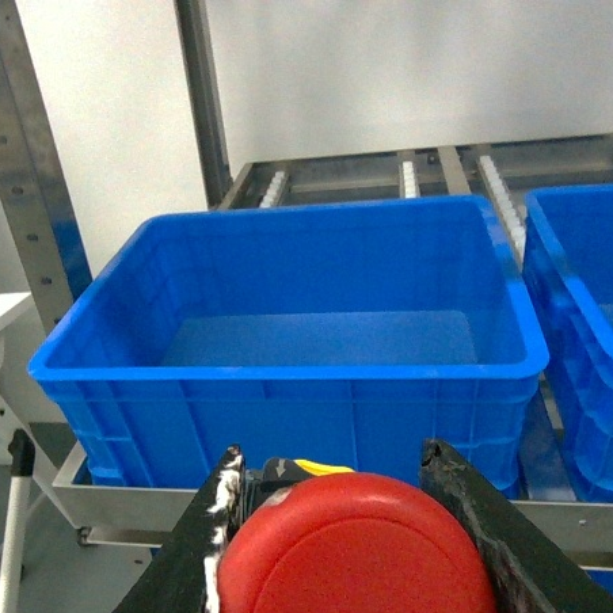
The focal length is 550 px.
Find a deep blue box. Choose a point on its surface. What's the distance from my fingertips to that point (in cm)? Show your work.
Where the fingertips would meet: at (334, 461), depth ≈ 10.0 cm
Deep blue box: at (339, 335), depth ≈ 68.7 cm
Forward = object depth − fingertip depth = 68.7 − 10.0 = 58.7 cm
Right of the fingertips ≈ 5.7 cm
Down from the fingertips ≈ -2.5 cm
Distance = √(forward² + right² + down²) = √(58.7² + 5.7² + (-2.5)²) = 59.0 cm
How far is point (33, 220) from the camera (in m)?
0.55
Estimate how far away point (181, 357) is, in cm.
69.8
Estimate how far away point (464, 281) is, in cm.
66.2
